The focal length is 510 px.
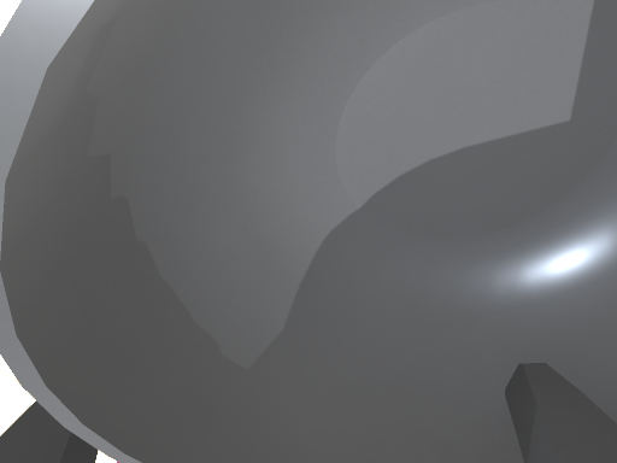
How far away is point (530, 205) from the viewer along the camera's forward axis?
11.2cm

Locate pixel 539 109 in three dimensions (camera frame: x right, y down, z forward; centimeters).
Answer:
(4.3, -2.3, 9.4)

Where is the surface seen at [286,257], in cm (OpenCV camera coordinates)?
(-0.5, 0.6, 11.1)

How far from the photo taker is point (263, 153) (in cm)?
9.4

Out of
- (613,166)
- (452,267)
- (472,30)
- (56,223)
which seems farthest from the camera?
(452,267)

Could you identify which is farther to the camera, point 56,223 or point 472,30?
point 472,30

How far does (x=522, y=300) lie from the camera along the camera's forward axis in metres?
0.123

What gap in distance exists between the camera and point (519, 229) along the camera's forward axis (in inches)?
4.59

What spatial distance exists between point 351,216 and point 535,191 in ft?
0.130

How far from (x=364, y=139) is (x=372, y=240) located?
28mm

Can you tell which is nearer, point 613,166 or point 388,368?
point 613,166

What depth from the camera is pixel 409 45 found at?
8.4 cm

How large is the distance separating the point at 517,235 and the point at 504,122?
0.108ft

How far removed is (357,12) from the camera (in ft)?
0.257

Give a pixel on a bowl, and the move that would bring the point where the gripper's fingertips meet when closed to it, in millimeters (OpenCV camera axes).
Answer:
[306, 222], offset (0, -36, -5)

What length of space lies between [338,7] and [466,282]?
0.248 feet

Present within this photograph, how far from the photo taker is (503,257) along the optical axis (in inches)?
4.80

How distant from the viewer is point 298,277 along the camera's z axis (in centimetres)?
11.4
